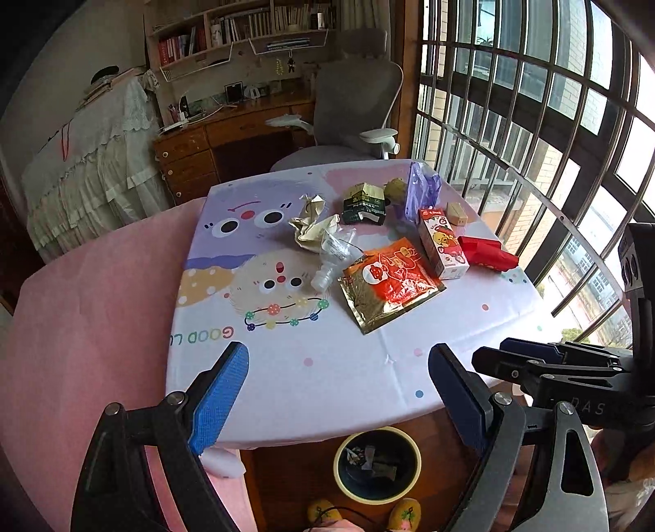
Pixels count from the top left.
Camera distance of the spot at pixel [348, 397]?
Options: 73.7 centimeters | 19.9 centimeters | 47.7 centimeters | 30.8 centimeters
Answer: 30.8 centimeters
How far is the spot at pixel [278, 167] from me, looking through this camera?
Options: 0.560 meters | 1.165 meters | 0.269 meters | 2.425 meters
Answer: 1.165 meters
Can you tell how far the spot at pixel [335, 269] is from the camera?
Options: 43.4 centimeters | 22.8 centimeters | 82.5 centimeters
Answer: 43.4 centimeters
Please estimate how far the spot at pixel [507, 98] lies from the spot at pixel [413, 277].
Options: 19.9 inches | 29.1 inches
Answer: 29.1 inches
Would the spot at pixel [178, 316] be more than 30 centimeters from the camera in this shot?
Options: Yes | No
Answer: Yes
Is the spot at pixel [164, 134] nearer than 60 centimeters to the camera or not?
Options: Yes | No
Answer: No
